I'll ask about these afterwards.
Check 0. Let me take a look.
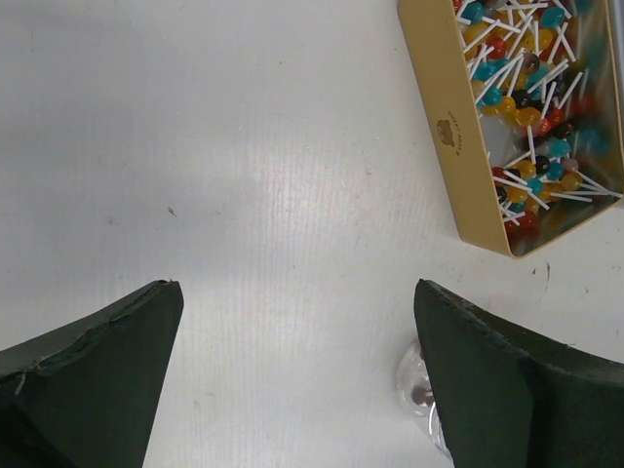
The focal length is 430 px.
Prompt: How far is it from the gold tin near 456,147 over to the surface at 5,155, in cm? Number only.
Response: 27.2

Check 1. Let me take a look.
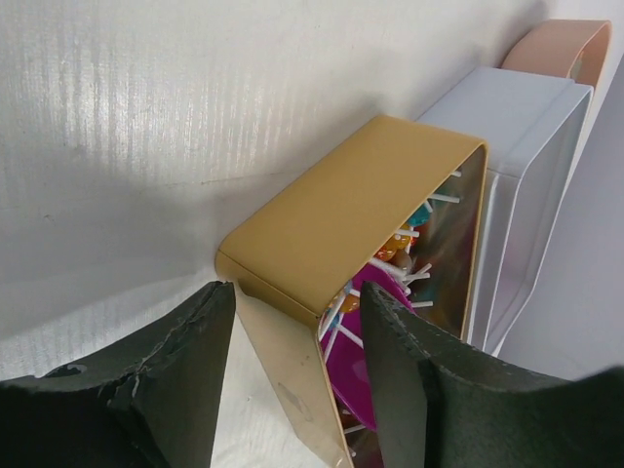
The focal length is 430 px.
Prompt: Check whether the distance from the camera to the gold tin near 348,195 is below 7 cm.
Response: no

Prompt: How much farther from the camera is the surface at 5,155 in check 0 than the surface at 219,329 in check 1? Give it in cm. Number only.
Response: 10.1

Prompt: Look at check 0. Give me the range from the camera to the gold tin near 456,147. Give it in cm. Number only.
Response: 28.7

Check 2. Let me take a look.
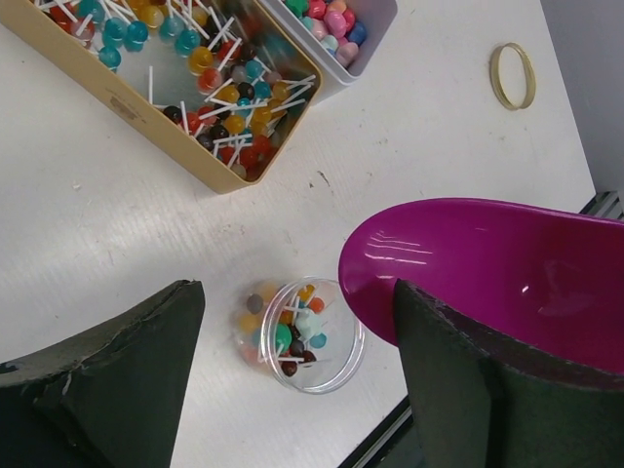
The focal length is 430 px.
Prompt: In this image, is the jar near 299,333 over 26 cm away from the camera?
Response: yes

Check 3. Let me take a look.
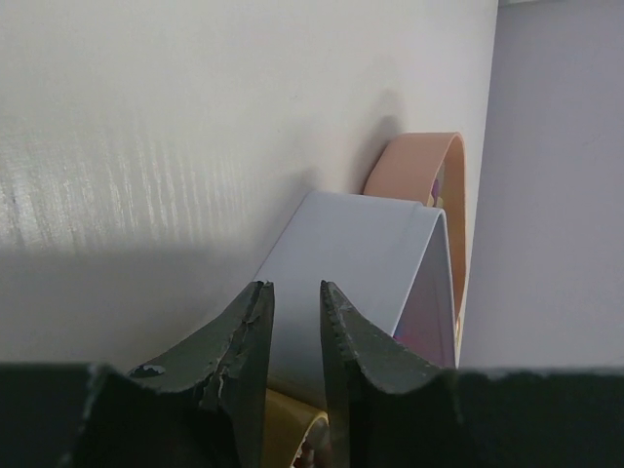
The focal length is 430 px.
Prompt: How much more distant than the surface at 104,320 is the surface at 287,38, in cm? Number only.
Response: 6.2

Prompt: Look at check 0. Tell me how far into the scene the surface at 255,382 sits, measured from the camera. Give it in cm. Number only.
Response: 30.0

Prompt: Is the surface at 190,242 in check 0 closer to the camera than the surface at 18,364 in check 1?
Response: no

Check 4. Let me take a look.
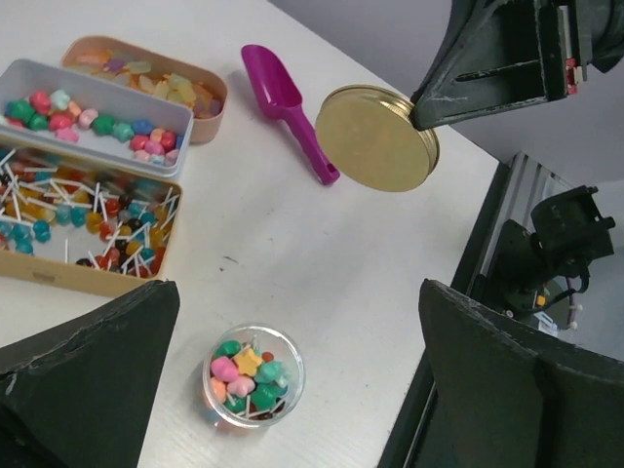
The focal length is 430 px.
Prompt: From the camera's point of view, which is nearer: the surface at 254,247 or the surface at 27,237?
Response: surface at 27,237

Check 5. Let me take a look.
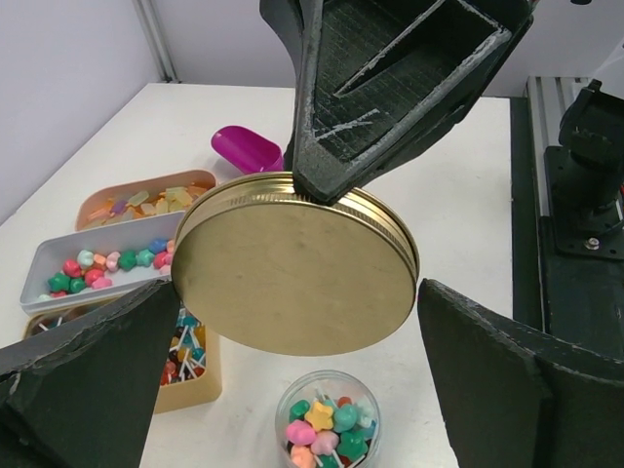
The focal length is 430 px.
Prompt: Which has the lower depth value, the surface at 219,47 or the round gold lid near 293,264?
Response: round gold lid near 293,264

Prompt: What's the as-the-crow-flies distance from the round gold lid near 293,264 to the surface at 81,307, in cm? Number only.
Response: 39.6

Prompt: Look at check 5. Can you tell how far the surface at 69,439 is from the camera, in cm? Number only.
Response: 7.8

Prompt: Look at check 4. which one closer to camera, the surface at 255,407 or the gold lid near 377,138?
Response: gold lid near 377,138

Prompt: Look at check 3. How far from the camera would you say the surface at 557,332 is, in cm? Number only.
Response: 67.9

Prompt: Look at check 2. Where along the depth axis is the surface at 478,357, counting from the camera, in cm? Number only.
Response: 8.1

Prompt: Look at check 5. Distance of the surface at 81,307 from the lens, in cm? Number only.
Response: 43.8

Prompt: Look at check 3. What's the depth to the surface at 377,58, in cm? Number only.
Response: 26.4

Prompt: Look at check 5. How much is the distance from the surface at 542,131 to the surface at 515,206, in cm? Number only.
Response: 17.9

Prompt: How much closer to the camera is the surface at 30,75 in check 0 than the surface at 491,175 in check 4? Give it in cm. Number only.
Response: 51.4

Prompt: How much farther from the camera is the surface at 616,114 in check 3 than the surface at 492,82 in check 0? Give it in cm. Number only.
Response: 28.2

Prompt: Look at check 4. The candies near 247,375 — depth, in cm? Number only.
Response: 35.6

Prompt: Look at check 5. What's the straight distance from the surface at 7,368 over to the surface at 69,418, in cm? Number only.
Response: 1.6

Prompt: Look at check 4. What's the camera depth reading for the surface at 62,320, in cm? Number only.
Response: 35.6

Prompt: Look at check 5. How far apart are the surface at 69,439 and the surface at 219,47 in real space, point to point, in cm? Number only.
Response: 89.6

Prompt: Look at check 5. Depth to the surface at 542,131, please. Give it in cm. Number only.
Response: 64.1

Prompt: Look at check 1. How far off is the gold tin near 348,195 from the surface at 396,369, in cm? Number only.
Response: 7.8

